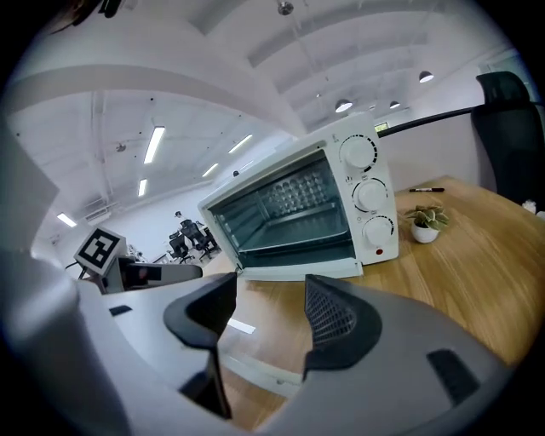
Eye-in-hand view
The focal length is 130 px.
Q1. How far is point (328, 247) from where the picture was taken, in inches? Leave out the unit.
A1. 11.1

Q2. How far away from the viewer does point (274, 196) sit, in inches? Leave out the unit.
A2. 19.9

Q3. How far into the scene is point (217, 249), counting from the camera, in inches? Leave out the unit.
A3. 130.2

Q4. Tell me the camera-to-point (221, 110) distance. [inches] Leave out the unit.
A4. 117.7

